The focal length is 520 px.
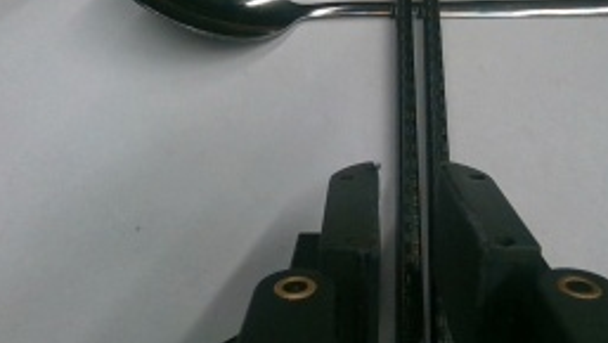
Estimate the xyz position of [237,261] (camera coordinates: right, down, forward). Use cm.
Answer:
(-1.5, 2.1, 12.1)

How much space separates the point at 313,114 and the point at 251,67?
0.91 inches

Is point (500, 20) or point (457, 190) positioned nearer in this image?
point (457, 190)

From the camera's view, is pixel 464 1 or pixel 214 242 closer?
pixel 214 242

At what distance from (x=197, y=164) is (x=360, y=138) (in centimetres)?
4.3

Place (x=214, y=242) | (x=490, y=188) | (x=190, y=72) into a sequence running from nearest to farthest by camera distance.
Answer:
(x=490, y=188) → (x=214, y=242) → (x=190, y=72)

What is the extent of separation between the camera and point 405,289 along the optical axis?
0.322 ft

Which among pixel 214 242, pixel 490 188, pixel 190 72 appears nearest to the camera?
pixel 490 188

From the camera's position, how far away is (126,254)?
12.1 cm

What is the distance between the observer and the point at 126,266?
120 mm

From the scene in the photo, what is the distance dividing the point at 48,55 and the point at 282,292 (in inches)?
4.47

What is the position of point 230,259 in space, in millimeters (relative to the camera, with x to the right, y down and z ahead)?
(-17, 20, 121)

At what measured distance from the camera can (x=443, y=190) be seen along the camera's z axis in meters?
0.090

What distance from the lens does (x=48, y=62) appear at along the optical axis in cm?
14.6

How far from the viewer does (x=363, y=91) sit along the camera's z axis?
14.6 centimetres

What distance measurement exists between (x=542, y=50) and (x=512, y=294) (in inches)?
4.56

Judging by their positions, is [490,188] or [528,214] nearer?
[490,188]

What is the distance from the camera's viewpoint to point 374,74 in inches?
5.89

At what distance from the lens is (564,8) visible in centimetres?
16.7

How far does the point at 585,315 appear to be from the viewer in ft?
0.192

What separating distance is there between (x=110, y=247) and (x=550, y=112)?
125mm

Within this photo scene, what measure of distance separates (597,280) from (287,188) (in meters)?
0.079

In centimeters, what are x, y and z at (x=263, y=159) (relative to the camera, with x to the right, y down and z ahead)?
(-1.0, -0.3, 13.4)
